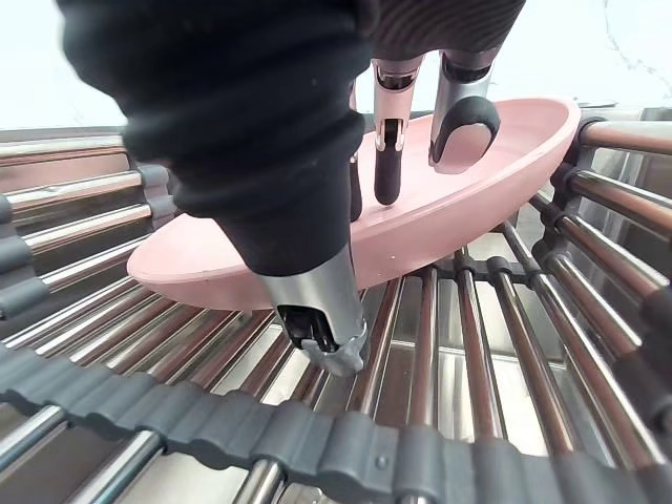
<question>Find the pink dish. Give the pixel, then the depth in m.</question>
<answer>(495, 193), 0.087 m</answer>
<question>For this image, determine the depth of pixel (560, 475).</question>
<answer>~0.063 m.</answer>
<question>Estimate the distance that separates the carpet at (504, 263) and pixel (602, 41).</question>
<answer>Carpet not visible.</answer>
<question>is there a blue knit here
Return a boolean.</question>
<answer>False</answer>
